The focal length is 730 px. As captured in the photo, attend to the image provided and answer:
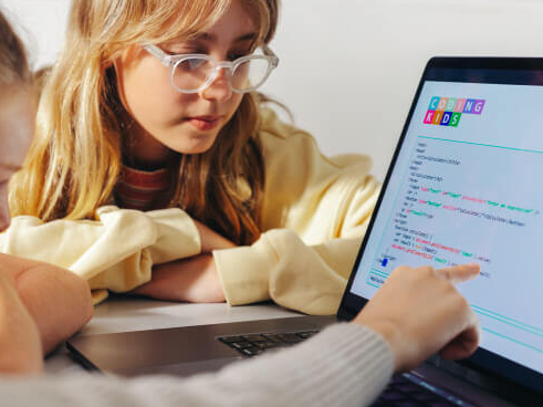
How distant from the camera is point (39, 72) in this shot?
3.83ft

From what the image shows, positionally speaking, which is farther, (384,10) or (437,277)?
(384,10)

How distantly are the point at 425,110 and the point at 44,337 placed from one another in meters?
0.39

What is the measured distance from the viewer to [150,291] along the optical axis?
85cm

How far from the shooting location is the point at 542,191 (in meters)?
0.54

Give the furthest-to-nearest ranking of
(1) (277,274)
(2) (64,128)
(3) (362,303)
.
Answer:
(2) (64,128) > (1) (277,274) > (3) (362,303)

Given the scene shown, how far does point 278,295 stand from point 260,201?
11.3 inches

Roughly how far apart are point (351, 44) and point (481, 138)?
0.84m

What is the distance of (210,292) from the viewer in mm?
833

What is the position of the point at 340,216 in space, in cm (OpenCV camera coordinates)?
(10, 2, 101)

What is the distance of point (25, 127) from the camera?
0.51 meters

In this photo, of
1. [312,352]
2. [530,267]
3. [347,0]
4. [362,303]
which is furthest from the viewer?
[347,0]

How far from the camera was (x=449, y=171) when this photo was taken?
629mm

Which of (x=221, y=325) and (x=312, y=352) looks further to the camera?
(x=221, y=325)

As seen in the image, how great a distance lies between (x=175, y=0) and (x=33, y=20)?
60 centimetres

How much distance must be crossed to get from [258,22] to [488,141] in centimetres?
42

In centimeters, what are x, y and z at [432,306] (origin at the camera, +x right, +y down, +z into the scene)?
(11, 7, 50)

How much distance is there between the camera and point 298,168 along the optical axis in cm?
109

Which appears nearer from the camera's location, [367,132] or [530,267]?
[530,267]

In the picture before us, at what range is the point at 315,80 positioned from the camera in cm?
143

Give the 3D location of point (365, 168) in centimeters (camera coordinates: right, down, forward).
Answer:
(14, -5, 109)

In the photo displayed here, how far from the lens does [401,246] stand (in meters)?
0.66

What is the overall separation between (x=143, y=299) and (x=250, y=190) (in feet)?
0.91
